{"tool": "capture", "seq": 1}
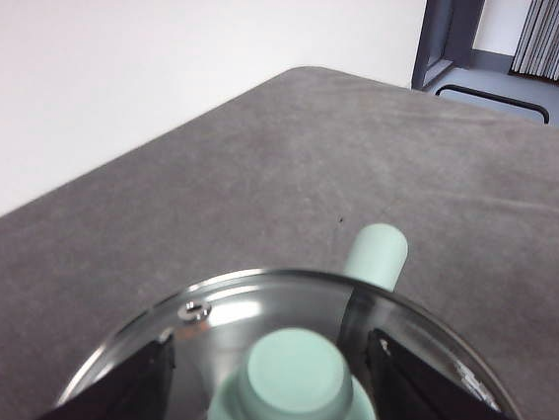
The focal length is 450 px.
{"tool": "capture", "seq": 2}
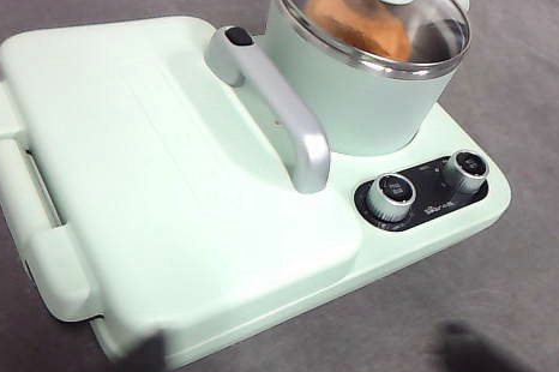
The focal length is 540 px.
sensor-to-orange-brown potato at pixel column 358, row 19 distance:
16 inches.
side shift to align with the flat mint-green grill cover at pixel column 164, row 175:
3 inches to the left.
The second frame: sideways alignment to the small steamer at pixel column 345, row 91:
1 inch to the right.
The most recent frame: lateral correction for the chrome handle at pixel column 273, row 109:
Left.
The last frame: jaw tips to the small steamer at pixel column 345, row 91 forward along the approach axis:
11 inches.
